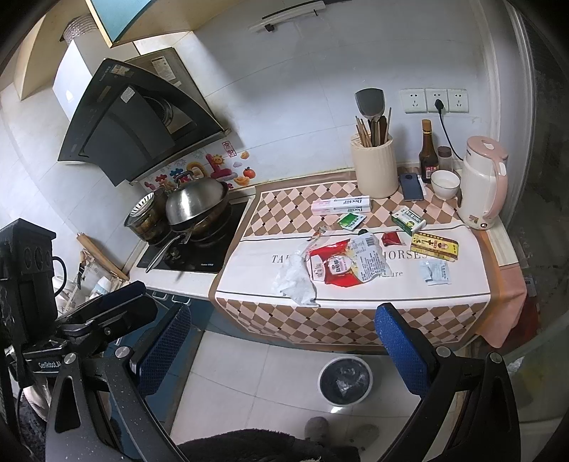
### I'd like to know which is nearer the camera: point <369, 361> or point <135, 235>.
point <369, 361>

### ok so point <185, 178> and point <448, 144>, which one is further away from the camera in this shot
point <185, 178>

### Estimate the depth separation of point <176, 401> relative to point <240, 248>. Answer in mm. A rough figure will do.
284

